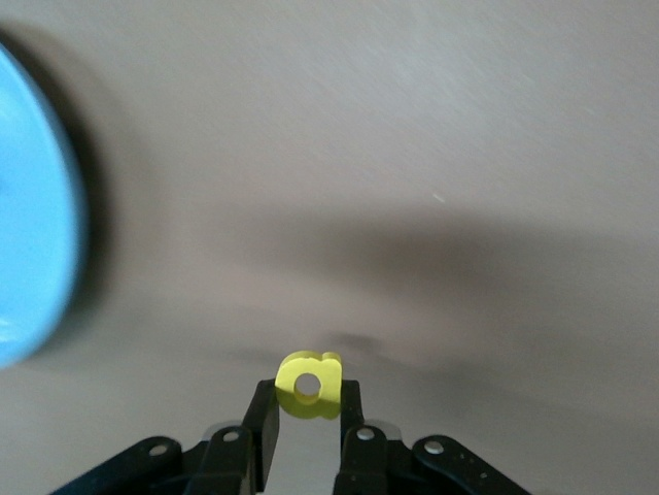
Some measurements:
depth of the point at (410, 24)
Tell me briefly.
Maybe 15.8 centimeters.
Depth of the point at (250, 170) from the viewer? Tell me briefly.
Depth: 18.5 centimeters.
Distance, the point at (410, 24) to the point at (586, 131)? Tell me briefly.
Roughly 8.1 centimeters.
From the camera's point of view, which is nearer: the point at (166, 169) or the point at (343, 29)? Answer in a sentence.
It looks like the point at (343, 29) is nearer.
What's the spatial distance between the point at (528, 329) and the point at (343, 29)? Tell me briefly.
Approximately 15.0 centimeters.
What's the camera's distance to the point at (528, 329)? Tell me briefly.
Somewhere near 17.5 centimeters.
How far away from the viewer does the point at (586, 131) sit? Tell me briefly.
About 15.3 centimeters.
